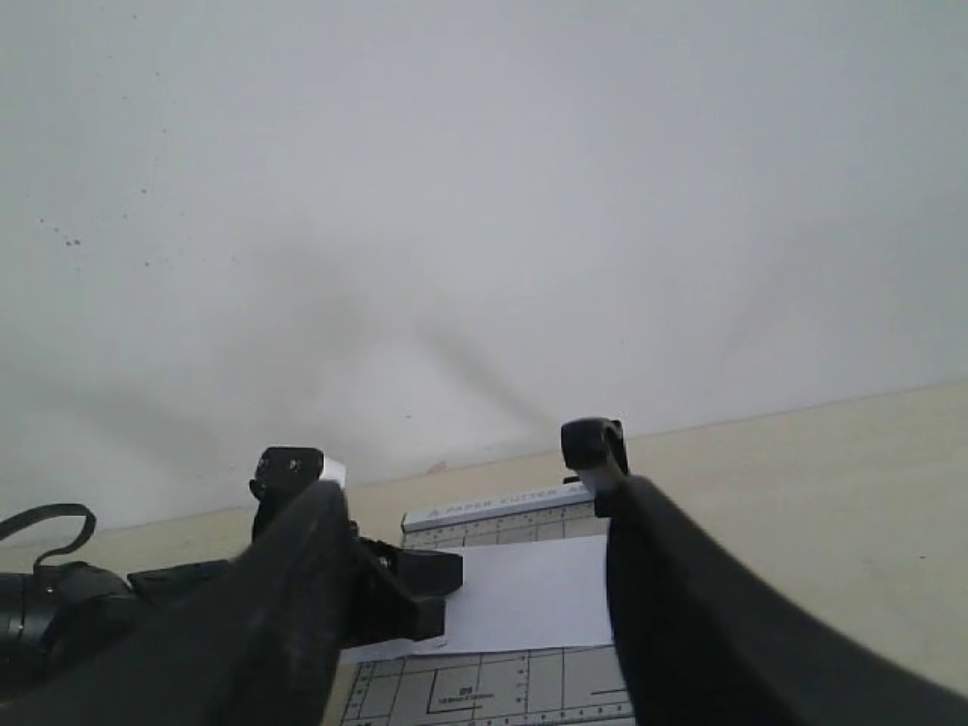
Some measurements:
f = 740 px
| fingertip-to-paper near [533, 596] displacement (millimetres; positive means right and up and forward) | (+38, -267, +302) |
